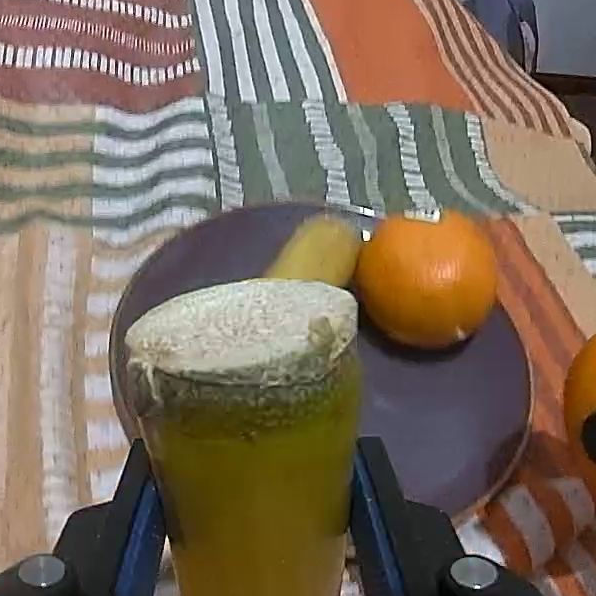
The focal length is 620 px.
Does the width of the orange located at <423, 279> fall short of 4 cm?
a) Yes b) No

b

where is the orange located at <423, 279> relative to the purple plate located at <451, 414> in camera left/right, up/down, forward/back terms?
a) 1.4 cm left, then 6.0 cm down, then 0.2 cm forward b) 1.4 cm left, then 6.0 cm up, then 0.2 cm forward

b

